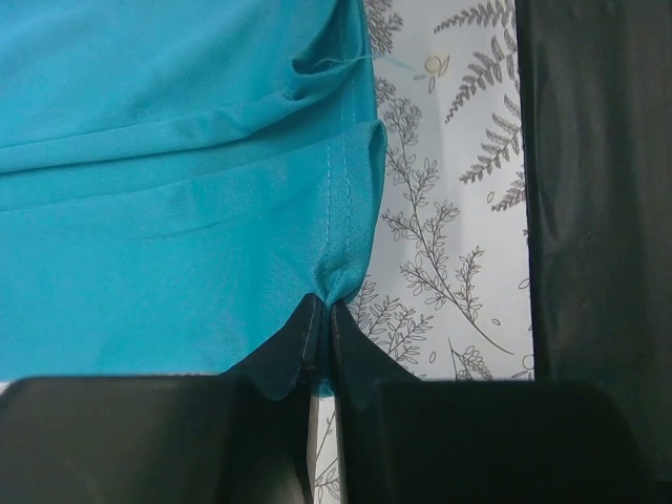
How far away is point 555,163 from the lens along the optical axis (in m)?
0.19

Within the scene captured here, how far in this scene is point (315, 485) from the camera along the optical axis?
0.658ft

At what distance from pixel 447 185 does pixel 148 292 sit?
156 millimetres

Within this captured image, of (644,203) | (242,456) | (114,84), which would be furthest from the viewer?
(114,84)

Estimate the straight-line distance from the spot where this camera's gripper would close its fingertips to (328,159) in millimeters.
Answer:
72

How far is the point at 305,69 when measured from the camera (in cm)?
18.7

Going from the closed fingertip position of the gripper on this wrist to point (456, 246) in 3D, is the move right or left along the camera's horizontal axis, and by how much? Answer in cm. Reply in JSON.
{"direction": "right", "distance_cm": 6.1}

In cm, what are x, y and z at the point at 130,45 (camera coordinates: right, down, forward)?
(-10.1, -10.8, 20.9)

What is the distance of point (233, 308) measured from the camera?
0.20 metres

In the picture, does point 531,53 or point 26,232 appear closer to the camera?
point 531,53

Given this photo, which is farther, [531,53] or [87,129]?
[87,129]

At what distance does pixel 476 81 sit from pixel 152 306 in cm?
19.1

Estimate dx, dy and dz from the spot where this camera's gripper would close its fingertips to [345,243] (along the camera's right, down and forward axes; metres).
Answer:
(0.008, -0.023, 0.003)

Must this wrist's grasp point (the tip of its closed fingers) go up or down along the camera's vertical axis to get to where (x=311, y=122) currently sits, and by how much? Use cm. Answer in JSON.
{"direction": "up", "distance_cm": 8.0}

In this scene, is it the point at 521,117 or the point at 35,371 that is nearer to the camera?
the point at 521,117

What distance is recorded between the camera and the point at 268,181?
194 mm

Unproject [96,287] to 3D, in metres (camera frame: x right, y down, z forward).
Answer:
(-0.120, 0.016, 0.212)

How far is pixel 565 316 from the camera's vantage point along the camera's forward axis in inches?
7.35

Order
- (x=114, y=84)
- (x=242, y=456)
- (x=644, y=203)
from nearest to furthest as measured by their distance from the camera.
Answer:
(x=242, y=456) < (x=644, y=203) < (x=114, y=84)

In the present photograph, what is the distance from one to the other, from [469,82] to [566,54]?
0.04 metres

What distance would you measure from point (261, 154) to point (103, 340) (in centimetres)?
12.5

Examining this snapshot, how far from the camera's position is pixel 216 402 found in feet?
0.12

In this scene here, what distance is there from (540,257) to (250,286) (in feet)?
0.44

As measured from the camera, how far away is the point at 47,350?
0.22 meters

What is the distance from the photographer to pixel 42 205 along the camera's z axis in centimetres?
21.6

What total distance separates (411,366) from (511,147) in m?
0.11

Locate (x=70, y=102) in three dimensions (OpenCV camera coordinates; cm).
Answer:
(-13.4, -8.0, 21.3)
